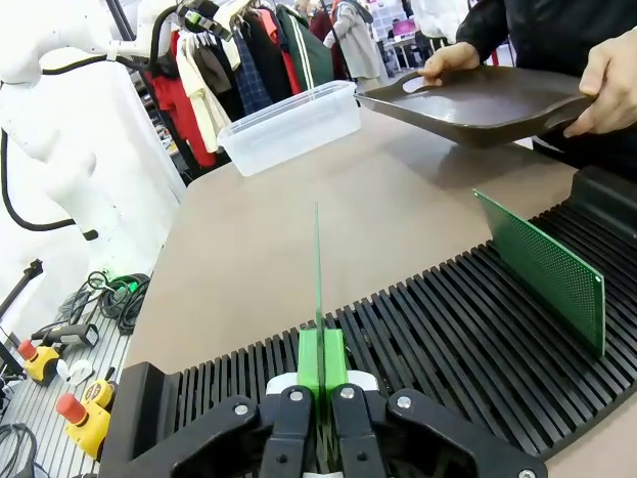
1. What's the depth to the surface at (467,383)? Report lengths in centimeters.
About 19.8 cm from the camera.
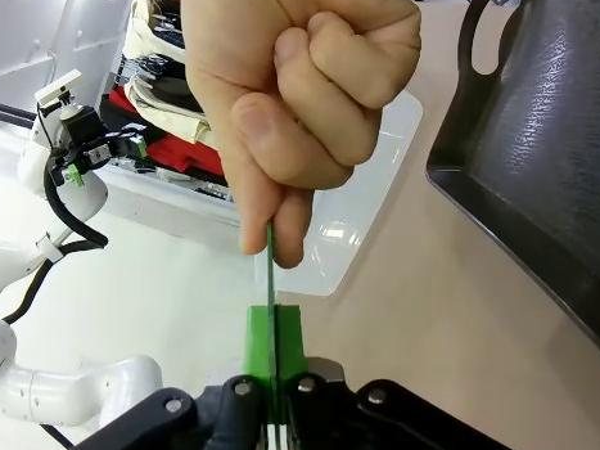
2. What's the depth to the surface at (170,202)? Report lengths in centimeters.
About 203.6 cm from the camera.
